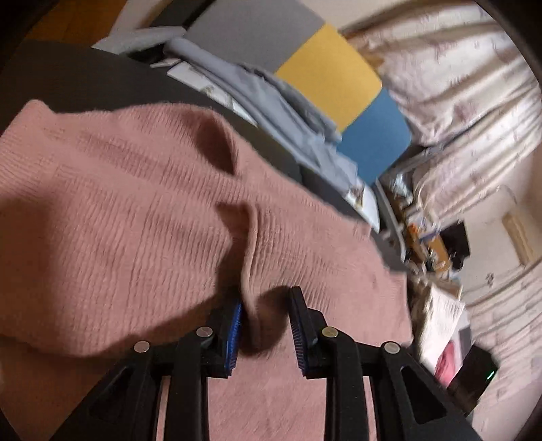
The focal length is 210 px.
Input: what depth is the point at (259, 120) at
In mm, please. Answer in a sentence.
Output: Looking through the camera, the point at (259, 120) is about 511mm away.
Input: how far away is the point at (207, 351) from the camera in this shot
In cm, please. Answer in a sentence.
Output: The point at (207, 351) appears at a camera distance of 6.7cm.
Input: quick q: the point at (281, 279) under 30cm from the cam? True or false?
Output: True.
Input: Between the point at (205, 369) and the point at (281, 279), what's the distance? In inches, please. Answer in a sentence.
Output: Going straight from the point at (205, 369) to the point at (281, 279) covers 2.9in.
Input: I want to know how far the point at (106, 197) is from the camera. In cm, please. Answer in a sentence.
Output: From the lens, the point at (106, 197) is about 8.8cm away.
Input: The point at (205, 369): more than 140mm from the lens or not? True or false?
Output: False.
